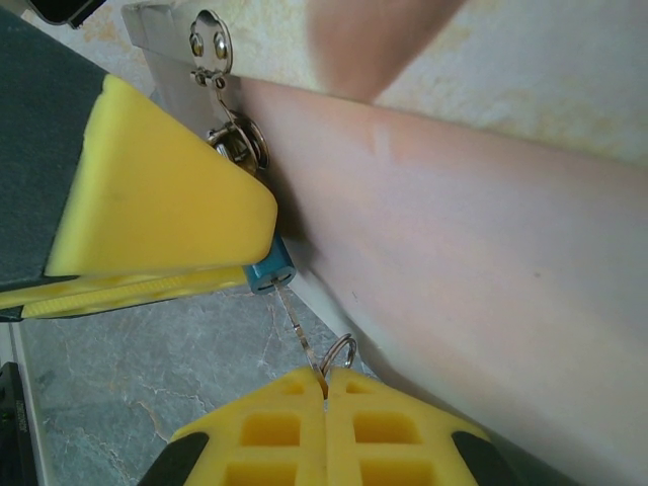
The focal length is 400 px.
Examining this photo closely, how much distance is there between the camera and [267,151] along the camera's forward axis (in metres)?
0.087

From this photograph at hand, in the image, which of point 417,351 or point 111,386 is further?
point 111,386

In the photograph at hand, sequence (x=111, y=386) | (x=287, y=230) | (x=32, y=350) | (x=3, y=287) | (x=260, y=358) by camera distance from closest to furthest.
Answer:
(x=3, y=287) → (x=287, y=230) → (x=260, y=358) → (x=111, y=386) → (x=32, y=350)

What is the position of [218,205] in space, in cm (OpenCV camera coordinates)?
(-2.1, -0.7, 7.5)

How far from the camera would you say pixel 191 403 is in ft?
0.924

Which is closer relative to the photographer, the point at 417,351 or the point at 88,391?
the point at 417,351

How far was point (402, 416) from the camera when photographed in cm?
7.1

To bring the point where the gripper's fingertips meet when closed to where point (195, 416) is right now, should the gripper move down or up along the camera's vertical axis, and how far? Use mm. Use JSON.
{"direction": "down", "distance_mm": 88}

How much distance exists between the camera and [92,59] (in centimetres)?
57.9

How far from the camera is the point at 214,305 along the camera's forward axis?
31.2cm

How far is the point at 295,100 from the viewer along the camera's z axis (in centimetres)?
6.8

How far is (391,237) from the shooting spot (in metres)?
0.063

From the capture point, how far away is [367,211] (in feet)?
0.216

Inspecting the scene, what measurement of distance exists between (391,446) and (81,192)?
6.3 cm

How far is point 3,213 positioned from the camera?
6.0 centimetres

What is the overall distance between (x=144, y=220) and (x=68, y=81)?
0.086 ft

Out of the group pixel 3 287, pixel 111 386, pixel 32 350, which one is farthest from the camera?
pixel 32 350

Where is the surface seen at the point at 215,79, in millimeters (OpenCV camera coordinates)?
(-24, -34, 83)

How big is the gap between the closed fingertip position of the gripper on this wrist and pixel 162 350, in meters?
0.274

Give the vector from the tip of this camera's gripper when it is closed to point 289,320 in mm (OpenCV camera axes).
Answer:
(-26, 19, 171)

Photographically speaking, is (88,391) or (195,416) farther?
(88,391)

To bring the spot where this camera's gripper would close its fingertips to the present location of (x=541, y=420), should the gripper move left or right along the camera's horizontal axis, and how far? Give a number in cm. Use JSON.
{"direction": "right", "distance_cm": 2.9}

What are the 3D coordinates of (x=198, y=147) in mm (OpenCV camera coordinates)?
(-24, -17, 73)

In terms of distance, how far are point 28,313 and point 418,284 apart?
3.66 inches

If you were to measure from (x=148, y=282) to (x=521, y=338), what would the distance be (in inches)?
3.12

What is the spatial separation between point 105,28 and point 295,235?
652 millimetres
